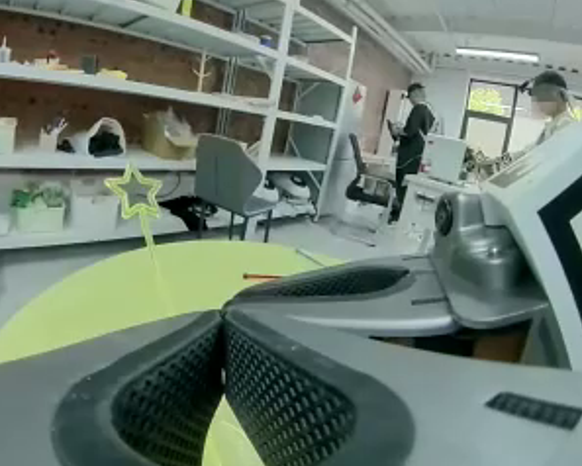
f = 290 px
The camera's distance to the spot at pixel (10, 145) comes out to 1.00 m.
Out of the spot at pixel (273, 237) and the spot at pixel (457, 124), closest to the camera is the spot at pixel (273, 237).
The distance separating the spot at pixel (273, 237) and the spot at pixel (381, 40) is roughly 3.92 m.
The distance of the spot at pixel (157, 67) from the spot at pixel (457, 124) is about 6.35 m.
